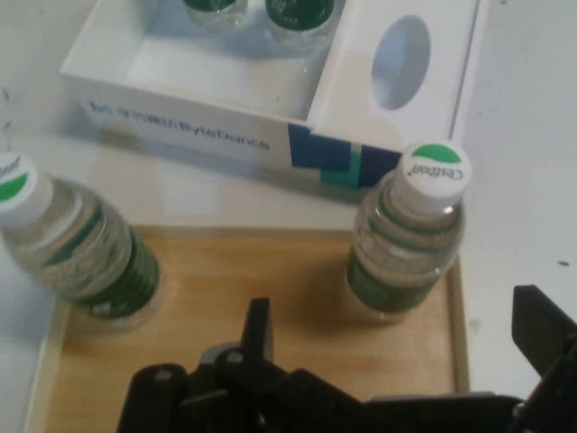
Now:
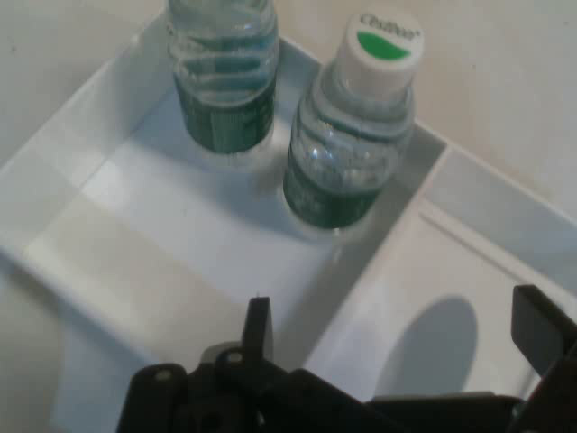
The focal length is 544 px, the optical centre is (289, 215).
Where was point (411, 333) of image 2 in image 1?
[385, 44]
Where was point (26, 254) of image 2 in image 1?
[106, 124]
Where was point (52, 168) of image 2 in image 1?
[106, 46]
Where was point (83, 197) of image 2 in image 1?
[130, 78]
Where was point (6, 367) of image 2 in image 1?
[121, 193]
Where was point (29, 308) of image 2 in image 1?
[122, 155]
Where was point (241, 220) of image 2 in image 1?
[247, 57]
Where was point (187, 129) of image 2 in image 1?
out of view
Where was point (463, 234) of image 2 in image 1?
out of view
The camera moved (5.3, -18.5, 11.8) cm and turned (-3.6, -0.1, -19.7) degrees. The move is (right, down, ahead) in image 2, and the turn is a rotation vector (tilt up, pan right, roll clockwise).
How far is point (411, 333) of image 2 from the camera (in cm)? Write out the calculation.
Same point in image 1: (385, 44)
Lens distortion: small
Corrected for the turn = (385, 44) rotated by (3.6, 0.1, 19.7) degrees = (447, 50)
Disparity in y = 50 − 333 = -283 px
Pixels from centre = 50 − 215 = -165 px
Depth = (focal length × move down − pixels from centre × move ahead) ÷ disparity = (544 × (-18.5) − (-165) × 11.8) ÷ (-283) = (-10064 − (-1947)) ÷ (-283) = -8117 ÷ (-283) = 28.7 cm
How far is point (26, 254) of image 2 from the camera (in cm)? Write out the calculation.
Same point in image 1: (106, 124)
Lens distortion: small
Corrected for the turn = (106, 124) rotated by (3.6, 0.1, 19.7) degrees = (152, 32)
Disparity in y = 32 − 254 = -222 px
Pixels from centre = 32 − 215 = -183 px
Depth = (focal length × move down − pixels from centre × move ahead) ÷ disparity = (544 × (-18.5) − (-183) × 11.8) ÷ (-222) = (-10064 − (-2159.4)) ÷ (-222) = -7904.6 ÷ (-222) = 35.6 cm
